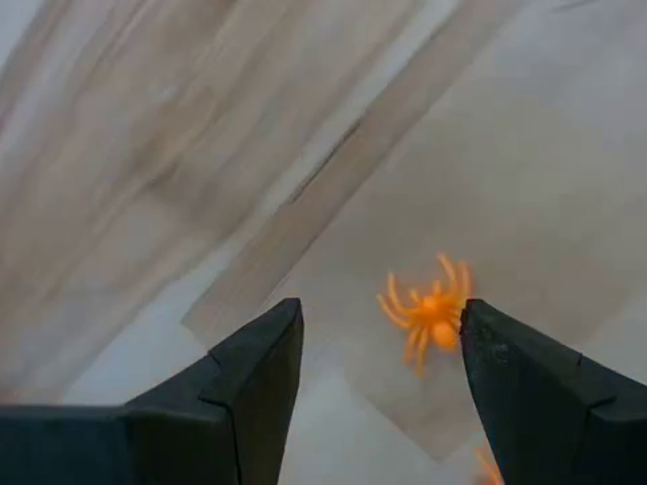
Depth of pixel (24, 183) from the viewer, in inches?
5.3 inches
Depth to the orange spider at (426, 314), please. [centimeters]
12.3 centimeters
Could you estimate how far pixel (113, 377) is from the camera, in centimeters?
14.4 centimeters
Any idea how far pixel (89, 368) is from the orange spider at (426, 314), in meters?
0.109 meters
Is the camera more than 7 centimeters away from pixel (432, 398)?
yes
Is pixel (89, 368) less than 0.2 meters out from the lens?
yes
